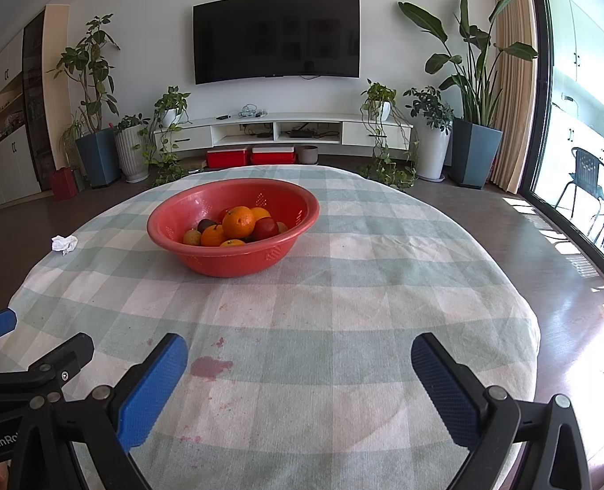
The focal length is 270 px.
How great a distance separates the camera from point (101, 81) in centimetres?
157.4

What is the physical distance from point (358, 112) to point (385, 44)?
2.173 ft

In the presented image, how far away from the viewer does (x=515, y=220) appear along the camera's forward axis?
58.79 inches

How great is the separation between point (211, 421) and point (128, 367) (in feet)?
0.301

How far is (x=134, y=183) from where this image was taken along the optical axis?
2.036 metres

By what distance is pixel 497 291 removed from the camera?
0.247 metres

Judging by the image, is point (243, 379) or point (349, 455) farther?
point (243, 379)

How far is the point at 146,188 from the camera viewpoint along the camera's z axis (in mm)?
1901

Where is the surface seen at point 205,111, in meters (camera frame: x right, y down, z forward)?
(-0.835, -1.174, 2.061)

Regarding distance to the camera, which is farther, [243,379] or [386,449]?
[243,379]

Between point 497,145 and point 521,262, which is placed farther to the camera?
point 497,145

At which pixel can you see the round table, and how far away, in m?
(386, 305), 0.243 m

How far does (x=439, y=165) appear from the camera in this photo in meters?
1.898

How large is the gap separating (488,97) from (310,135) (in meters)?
1.488

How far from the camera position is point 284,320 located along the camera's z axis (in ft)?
0.758

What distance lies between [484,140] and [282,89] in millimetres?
1670

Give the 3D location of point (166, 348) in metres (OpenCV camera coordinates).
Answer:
(-0.047, 0.035, 0.080)

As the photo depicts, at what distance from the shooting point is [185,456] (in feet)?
0.406
